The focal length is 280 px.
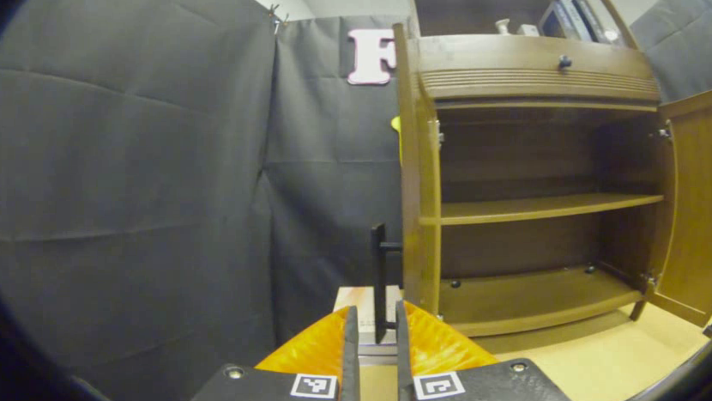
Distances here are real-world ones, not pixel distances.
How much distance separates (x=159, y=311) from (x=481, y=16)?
158.9 cm

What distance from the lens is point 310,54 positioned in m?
1.201

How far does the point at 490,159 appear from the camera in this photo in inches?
30.90

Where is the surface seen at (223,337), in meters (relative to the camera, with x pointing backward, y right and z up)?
(-0.768, -0.461, -0.551)

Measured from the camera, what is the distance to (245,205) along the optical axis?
99.4 cm

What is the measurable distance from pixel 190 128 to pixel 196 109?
8.4cm

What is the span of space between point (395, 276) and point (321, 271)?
0.338m

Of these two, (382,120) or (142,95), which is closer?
(142,95)

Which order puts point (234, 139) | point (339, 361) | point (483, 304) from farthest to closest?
1. point (234, 139)
2. point (483, 304)
3. point (339, 361)

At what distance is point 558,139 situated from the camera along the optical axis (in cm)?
70.2

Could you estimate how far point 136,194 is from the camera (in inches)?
22.64

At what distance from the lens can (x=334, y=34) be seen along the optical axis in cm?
120.1

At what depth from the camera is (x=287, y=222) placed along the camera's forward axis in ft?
3.882

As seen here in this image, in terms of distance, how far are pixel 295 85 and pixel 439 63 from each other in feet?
2.977

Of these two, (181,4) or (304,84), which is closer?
(181,4)

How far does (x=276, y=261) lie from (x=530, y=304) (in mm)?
1003

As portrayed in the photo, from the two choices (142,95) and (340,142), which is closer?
(142,95)

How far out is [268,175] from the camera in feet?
3.873

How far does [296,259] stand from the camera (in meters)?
1.196

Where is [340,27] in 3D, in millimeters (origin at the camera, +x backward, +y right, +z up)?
(-1205, -96, 1045)

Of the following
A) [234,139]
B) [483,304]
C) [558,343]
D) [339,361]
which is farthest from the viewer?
[234,139]

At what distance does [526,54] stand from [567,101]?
0.468 ft

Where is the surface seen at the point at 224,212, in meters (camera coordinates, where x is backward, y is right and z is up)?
(-0.889, -0.462, -0.058)
